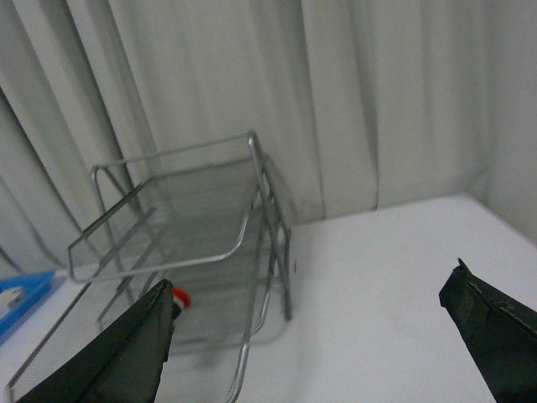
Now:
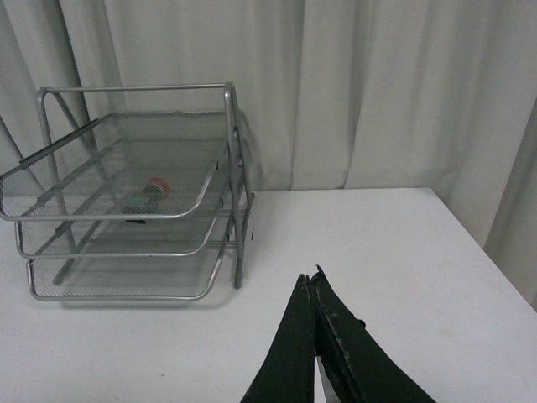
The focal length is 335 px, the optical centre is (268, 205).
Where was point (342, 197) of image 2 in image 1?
[377, 217]
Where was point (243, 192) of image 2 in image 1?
[280, 228]
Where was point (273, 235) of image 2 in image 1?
[316, 264]
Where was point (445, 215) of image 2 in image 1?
[487, 216]
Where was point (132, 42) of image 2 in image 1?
[161, 113]
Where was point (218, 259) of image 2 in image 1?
[266, 294]
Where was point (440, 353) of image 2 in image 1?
hidden
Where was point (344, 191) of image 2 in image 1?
[378, 210]
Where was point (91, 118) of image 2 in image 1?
[135, 184]
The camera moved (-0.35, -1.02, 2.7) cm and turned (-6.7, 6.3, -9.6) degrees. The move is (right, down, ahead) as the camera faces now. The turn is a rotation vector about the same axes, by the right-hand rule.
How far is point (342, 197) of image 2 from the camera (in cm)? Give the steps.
Same point in image 1: (377, 217)
Lens distortion: small
Without the rotation = (377, 217) rotated by (6.7, -6.3, 9.6) degrees = (337, 193)
Shift in x = 337 − 342 = -5 px, too small to triangulate
Depth by eye ≈ 68.3 cm
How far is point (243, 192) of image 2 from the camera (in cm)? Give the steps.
Same point in image 1: (280, 228)
Lens distortion: small
Without the rotation = (280, 228) rotated by (6.7, -6.3, 9.6) degrees = (243, 188)
Shift in y = 188 − 192 = -4 px, too small to triangulate
Depth by eye ≈ 65.8 cm
